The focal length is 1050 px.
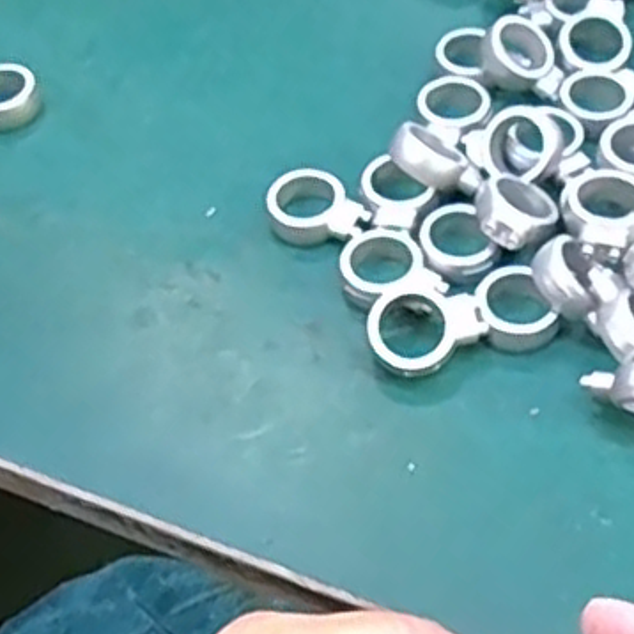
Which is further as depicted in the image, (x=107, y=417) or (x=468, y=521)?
(x=107, y=417)

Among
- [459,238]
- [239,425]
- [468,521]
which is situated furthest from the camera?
[459,238]

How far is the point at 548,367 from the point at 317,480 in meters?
0.076

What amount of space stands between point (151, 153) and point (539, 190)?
5.43 inches

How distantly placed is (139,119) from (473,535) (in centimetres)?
20.2

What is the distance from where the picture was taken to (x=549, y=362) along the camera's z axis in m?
0.306

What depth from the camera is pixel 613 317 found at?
0.289 m

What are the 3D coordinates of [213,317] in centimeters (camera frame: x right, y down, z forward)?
(-3.2, 0.0, 32.9)

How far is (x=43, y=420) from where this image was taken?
313mm

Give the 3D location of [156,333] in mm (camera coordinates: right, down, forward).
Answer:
(-49, 5, 324)

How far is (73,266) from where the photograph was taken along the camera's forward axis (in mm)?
343

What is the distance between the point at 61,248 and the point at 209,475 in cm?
10.1

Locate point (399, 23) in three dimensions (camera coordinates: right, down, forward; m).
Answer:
(0.032, -0.115, 0.410)

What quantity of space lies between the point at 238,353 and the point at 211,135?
98 mm

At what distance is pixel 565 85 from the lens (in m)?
0.364

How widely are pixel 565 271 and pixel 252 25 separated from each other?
184 mm

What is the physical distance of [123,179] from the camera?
14.34 inches

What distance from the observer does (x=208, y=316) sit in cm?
32.9

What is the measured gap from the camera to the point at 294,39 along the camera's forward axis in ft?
1.343

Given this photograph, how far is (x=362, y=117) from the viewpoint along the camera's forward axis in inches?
15.15

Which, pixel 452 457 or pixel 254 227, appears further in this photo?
pixel 254 227

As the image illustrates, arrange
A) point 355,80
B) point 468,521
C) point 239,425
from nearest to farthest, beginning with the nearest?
1. point 468,521
2. point 239,425
3. point 355,80
